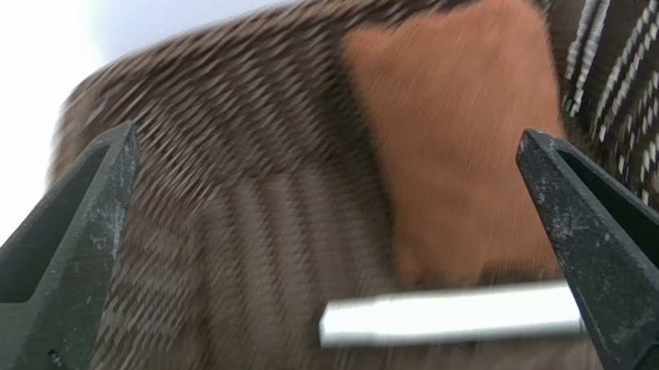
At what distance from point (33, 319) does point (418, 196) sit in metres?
0.183

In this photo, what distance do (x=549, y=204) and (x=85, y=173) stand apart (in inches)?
3.72

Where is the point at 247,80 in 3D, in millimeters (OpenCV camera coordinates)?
(-44, -56, 275)

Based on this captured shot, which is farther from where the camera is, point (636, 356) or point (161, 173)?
point (161, 173)

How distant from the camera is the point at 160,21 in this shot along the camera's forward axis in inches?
10.52

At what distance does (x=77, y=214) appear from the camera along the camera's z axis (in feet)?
0.290

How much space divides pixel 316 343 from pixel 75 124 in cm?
16.1

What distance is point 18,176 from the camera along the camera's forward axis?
350mm

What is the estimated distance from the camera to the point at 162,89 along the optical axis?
273 millimetres

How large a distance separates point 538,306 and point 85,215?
216 millimetres

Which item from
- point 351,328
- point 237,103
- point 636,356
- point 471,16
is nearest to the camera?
point 636,356

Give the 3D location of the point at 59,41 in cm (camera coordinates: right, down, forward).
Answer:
(-14.5, -7.7, 26.7)

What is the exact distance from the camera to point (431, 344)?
25.7 centimetres

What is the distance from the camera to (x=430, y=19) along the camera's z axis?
0.224m

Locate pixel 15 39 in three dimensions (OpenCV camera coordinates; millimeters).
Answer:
(-166, -77, 261)

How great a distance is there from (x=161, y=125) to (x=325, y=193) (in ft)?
0.334

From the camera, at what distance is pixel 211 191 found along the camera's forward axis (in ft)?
1.068

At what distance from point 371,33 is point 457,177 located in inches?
2.89

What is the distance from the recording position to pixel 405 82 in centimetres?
22.3

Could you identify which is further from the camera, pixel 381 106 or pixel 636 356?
pixel 381 106

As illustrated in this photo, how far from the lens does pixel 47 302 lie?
0.072 m

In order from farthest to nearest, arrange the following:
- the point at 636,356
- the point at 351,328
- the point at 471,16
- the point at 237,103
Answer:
the point at 237,103 → the point at 351,328 → the point at 471,16 → the point at 636,356
